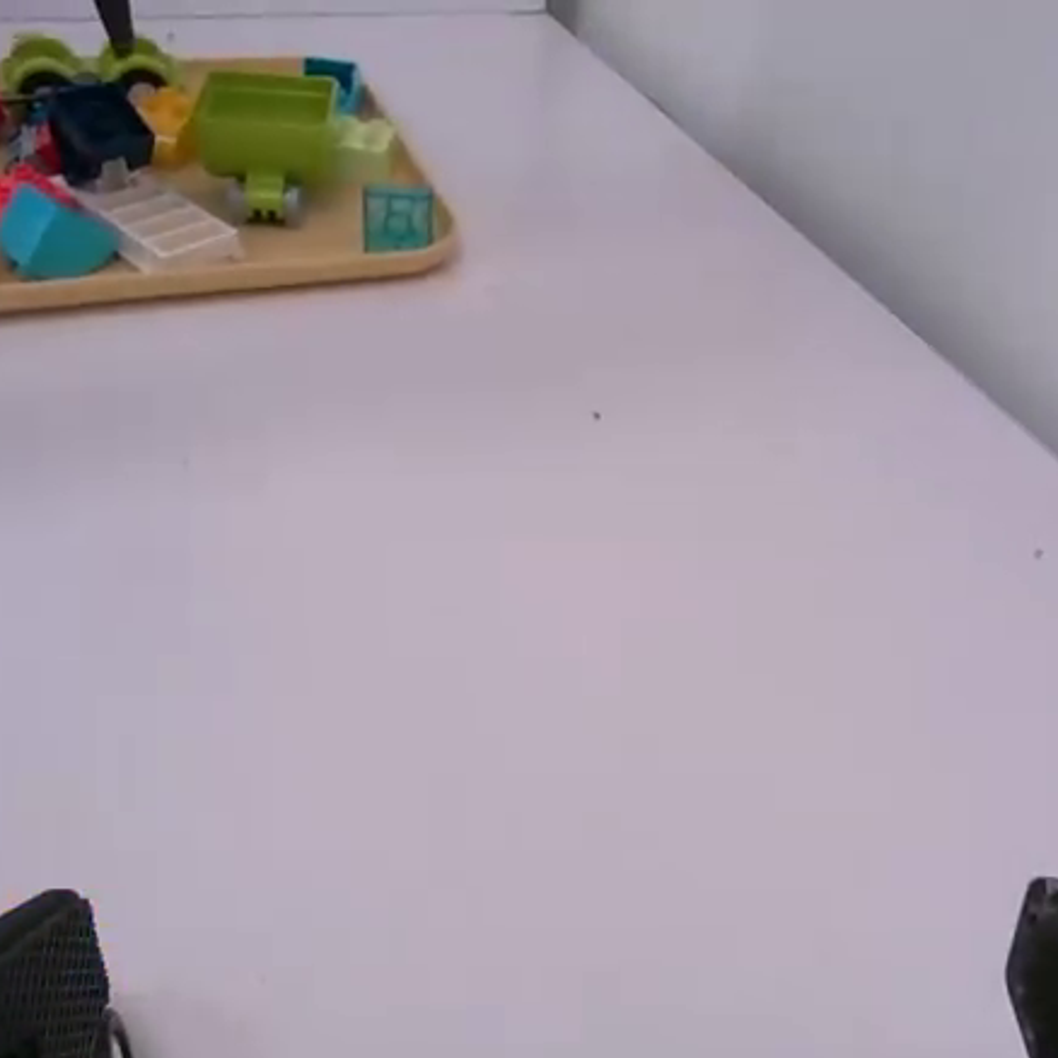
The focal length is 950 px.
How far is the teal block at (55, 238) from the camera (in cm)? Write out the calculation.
Real size ≈ 3.4 cm
Endpoints: (34, 278), (71, 208)
Size in pixels = sqrt((71 - 34)^2 + (278 - 208)^2) = 79 px
Distance from the camera = focal length * real size / size in pixels = 950 * 3.4 / 79 = 40.9 cm
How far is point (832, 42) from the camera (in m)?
0.512
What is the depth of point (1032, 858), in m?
0.260
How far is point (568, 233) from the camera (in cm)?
49.7
